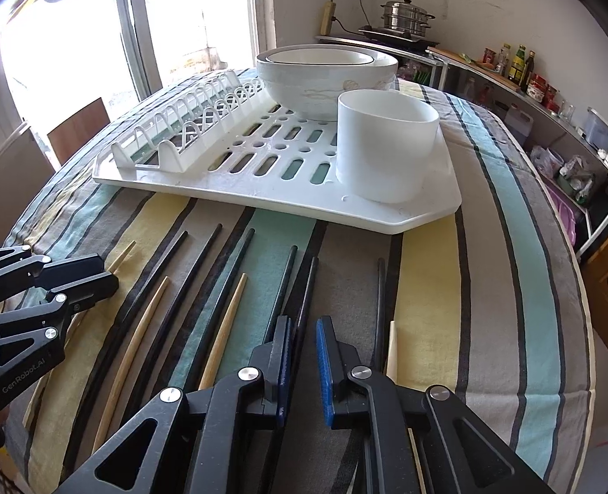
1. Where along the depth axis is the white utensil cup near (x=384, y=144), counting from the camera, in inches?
5.2
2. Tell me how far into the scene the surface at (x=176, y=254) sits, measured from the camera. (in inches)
6.2
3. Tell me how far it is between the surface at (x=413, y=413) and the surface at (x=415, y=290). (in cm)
9.1
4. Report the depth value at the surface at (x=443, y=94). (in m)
0.382
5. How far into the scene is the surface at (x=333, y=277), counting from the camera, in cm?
14.5
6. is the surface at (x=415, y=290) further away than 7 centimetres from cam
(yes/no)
Yes
